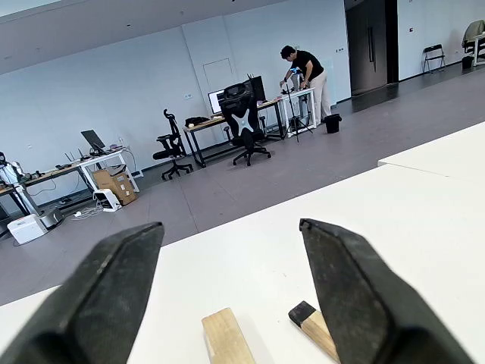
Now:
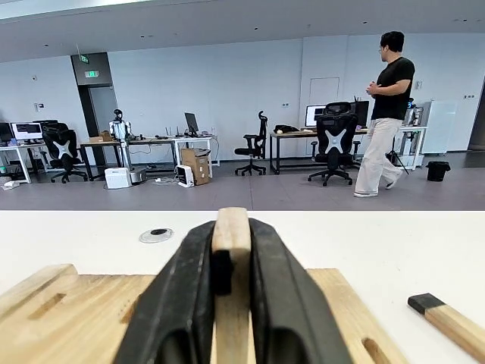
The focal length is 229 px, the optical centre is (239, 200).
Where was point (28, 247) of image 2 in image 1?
out of view
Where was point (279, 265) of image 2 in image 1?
on the gripper
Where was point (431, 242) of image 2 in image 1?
hidden
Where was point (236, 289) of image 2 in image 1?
moved
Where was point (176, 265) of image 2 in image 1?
on the gripper
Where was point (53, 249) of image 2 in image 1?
out of view
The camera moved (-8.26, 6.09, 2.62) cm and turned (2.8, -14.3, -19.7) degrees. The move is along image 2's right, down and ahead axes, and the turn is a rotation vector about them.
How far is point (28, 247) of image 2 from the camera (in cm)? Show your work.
Match in image 1: out of view, so can't triangulate
Depth by eye: about 38.6 cm
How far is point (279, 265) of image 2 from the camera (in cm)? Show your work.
Match in image 1: it moves with the camera, so can't triangulate
Depth by eye: about 6.5 cm
